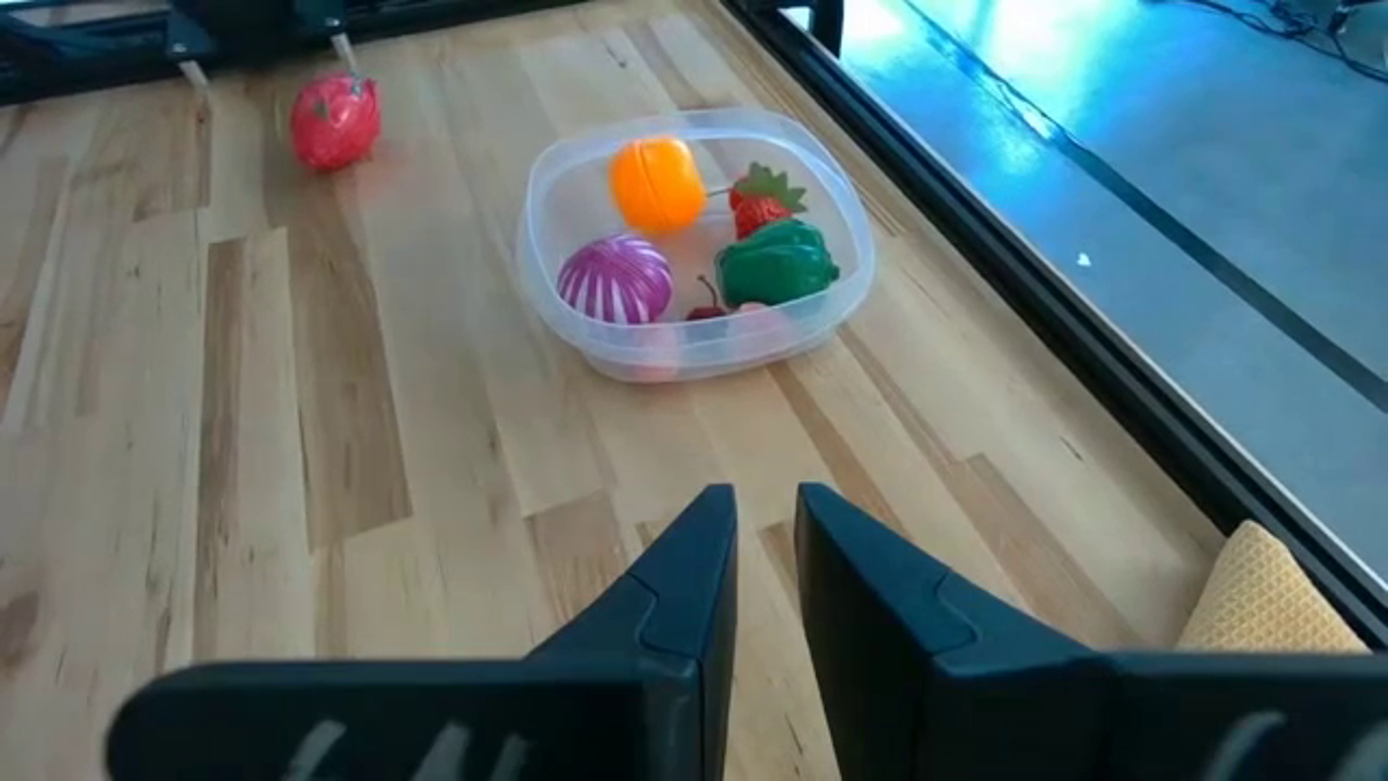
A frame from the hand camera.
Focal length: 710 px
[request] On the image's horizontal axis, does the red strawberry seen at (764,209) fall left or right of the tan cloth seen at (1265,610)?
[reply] Left
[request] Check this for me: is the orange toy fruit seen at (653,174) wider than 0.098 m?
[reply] No
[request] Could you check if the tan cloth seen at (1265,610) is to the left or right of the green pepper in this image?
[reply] Right
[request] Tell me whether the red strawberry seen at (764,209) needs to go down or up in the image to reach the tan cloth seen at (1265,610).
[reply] Down
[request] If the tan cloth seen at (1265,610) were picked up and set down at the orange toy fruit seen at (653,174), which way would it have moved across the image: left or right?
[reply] Left
